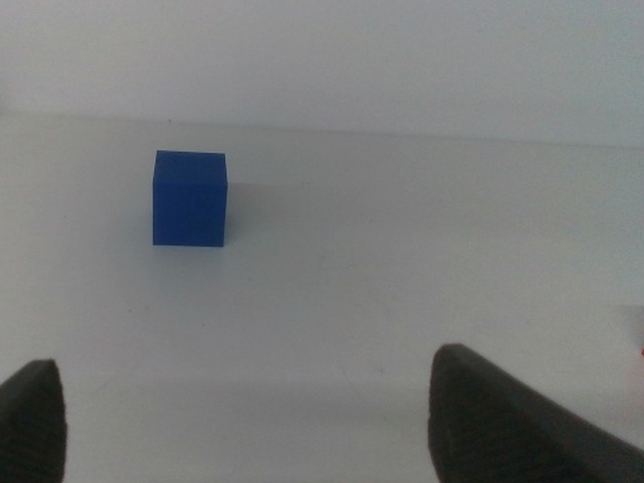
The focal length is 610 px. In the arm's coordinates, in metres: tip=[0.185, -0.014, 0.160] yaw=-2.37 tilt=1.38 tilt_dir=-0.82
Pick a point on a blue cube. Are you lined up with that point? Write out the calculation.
Blue cube: pixel (189, 197)
Where the gripper would land if lowered vertically: below the image
Gap right in the image ≈ -0.022 m
Gap up in the image ≈ 0.282 m
Image right, in the arm's axes = (cos(yaw), sin(yaw)) = (cos(-2.37), sin(-2.37)) = (-0.717, -0.697)
Image up, in the arm's axes = (-sin(yaw), cos(yaw)) = (0.697, -0.717)
Move = gap right * image right + gap up * image up = -0.022 * (-0.717, -0.697) + 0.282 * (0.697, -0.717) = (0.212, -0.187) m
Target = tip + move = (0.185, -0.014) + (0.212, -0.187) = (0.397, -0.201) m
Distance to move = sqrt(0.212^2 + (-0.187)^2) = 0.283 m
Lined up (within 0.02 m)? 0.283 >= 0.02, so no
